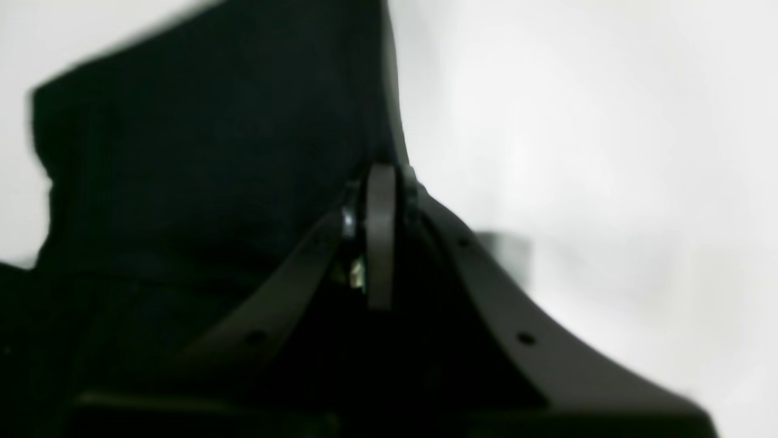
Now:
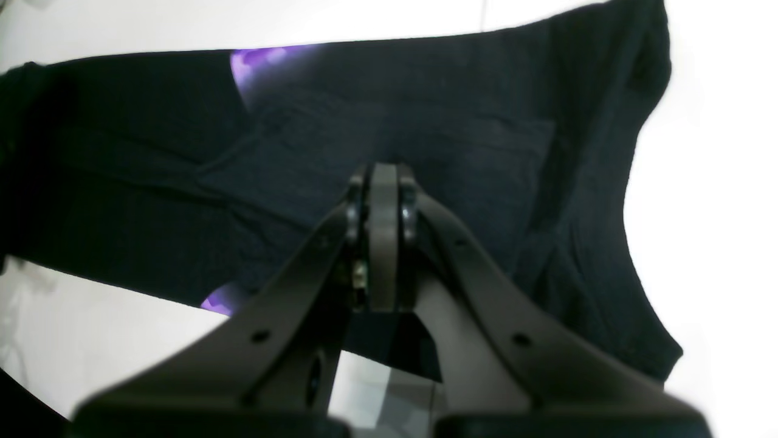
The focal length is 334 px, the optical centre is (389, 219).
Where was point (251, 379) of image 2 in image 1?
on the gripper
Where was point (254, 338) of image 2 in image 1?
on the gripper
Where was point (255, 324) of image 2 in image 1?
on the gripper
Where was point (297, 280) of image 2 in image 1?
on the gripper
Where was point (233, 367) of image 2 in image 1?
on the gripper
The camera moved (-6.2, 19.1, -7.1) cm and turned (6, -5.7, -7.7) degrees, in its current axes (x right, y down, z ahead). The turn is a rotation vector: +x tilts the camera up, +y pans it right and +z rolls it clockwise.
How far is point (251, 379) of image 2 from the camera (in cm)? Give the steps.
Match in image 1: it moves with the camera, so can't triangulate
Depth by eye ≈ 4.9 cm
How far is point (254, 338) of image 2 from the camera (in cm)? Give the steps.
Match in image 1: it moves with the camera, so can't triangulate
Depth by eye ≈ 5.8 cm
